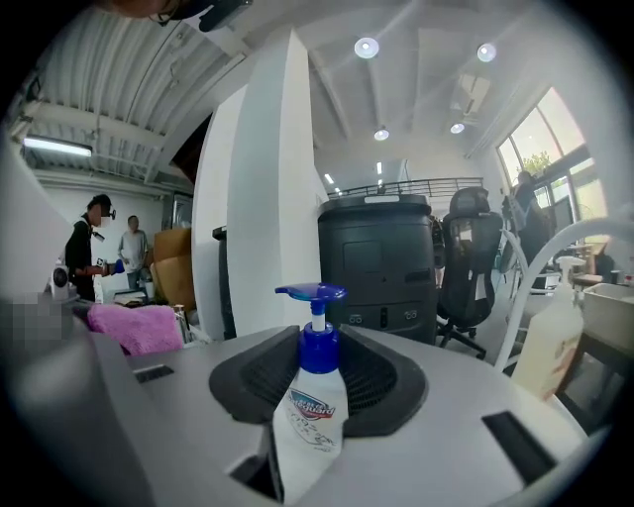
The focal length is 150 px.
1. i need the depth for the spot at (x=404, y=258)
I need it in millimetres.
545 mm.
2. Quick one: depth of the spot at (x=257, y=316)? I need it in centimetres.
37.6 cm, roughly.
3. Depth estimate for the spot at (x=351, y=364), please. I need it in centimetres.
8.4 cm from the camera.
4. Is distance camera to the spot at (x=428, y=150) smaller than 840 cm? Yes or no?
yes
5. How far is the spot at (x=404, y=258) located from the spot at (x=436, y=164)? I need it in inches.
Roughly 245.8 in.
